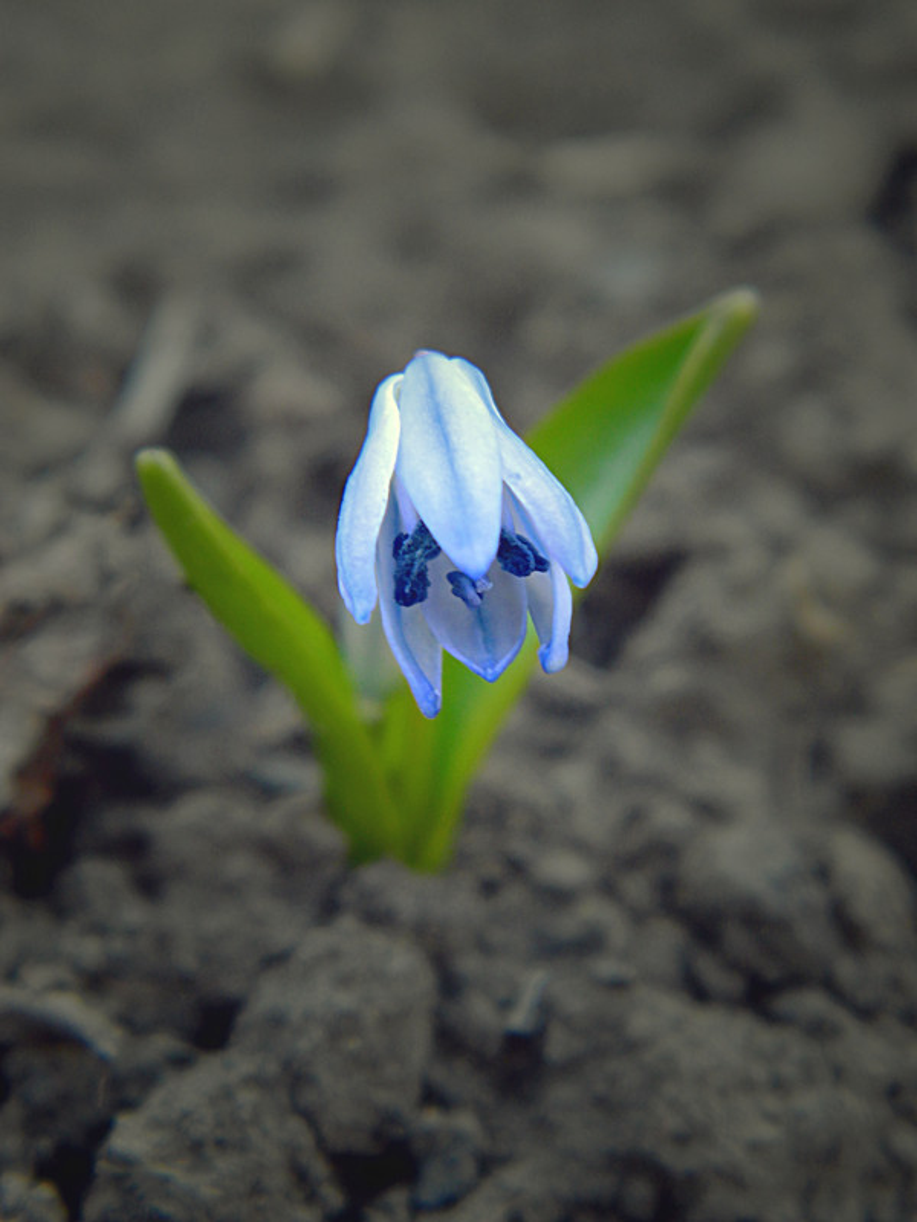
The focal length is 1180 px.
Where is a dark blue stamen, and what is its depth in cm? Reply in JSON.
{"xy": [413, 564], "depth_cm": 6.4}
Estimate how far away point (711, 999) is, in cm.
9.4
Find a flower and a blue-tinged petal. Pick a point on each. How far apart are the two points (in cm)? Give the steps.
Flower: at (456, 532), depth ≈ 6.1 cm
Blue-tinged petal: at (369, 503), depth ≈ 6.4 cm
Gap across the image ≈ 0.5 cm
Depth gap = 6.4 - 6.1 = 0.3 cm
Distance = √(gap across the image² + depth gap²) = √(0.5² + 0.3²) = 0.6 cm
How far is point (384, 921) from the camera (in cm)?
9.3
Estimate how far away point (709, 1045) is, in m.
0.087
